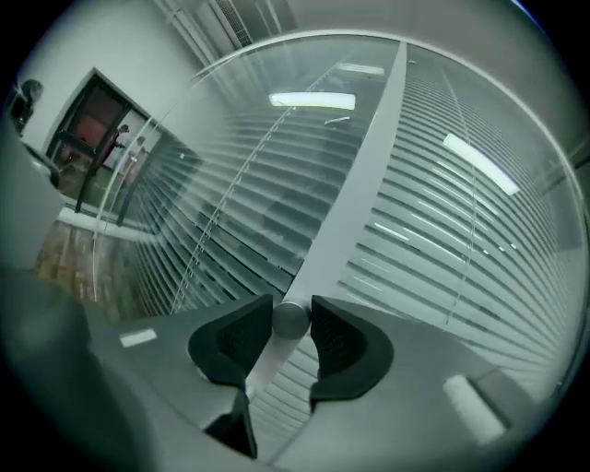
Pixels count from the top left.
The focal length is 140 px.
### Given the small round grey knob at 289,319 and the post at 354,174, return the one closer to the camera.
The small round grey knob, by the look of it.

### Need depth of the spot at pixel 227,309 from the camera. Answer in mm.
67 millimeters, roughly.

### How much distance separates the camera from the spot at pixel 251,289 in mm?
About 166 millimeters from the camera.

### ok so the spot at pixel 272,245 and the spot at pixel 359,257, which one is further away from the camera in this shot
The spot at pixel 272,245, by depth.

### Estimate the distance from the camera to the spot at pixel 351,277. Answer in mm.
130 millimeters or so.

